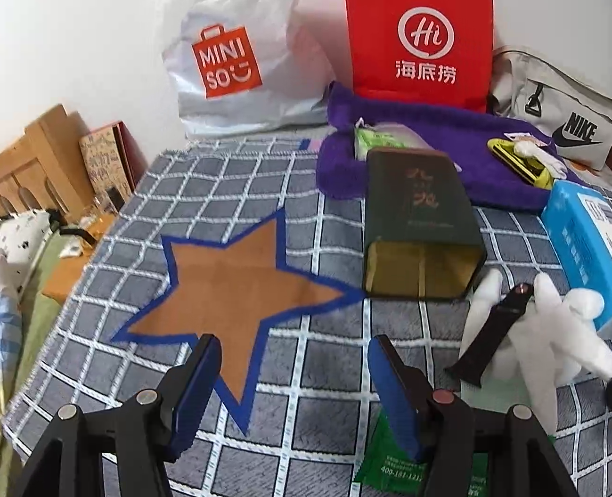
The depth of the point at (265, 74) is 321 mm.
The distance from the camera to the point at (342, 278) is 220 mm.
By my estimate, the point at (424, 288) is 191 mm from the camera.
